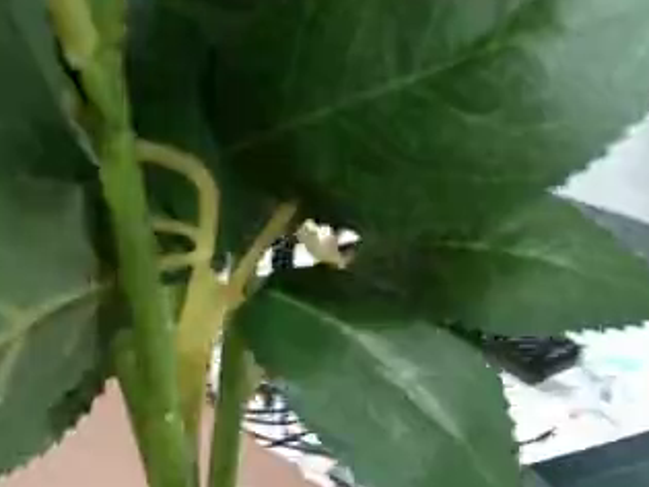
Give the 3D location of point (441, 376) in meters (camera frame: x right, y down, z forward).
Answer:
(0.014, 0.016, 0.094)

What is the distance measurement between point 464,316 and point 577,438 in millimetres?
923

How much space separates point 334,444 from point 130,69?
0.049 meters

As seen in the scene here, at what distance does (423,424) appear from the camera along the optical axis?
0.091 meters

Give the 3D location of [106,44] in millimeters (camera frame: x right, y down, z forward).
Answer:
(-22, -20, 80)

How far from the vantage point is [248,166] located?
94 millimetres

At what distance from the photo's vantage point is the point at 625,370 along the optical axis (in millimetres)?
1110

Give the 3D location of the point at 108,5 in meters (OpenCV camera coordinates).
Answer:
(-0.022, -0.024, 0.079)

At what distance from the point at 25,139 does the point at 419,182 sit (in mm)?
43

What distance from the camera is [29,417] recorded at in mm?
79

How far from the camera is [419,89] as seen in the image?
0.281 feet

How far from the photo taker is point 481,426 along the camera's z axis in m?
0.091

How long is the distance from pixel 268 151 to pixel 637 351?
1.179m

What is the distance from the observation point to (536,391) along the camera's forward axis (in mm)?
1041

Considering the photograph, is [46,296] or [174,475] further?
[174,475]

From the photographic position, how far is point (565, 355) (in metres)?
1.108

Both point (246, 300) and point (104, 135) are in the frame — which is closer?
point (104, 135)

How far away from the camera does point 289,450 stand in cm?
85.5
